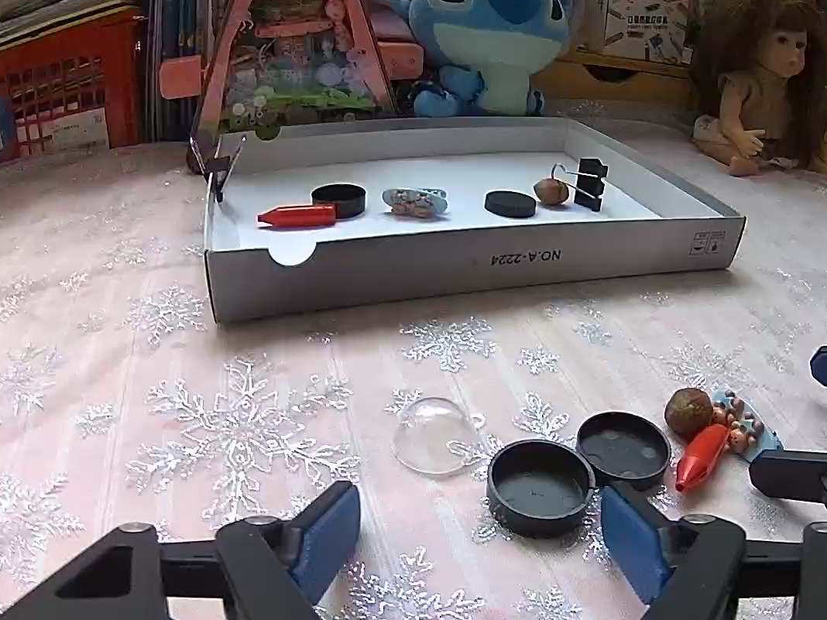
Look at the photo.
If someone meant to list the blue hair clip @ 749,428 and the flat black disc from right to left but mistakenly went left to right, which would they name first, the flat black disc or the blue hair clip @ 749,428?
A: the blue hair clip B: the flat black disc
B
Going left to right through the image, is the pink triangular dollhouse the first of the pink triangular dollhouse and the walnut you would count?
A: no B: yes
B
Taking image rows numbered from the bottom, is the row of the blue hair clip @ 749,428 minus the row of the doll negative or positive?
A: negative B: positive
A
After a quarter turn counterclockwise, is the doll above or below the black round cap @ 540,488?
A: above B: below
A
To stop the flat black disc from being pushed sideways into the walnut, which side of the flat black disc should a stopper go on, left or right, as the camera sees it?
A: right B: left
A
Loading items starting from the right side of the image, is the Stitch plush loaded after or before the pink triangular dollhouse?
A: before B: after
A
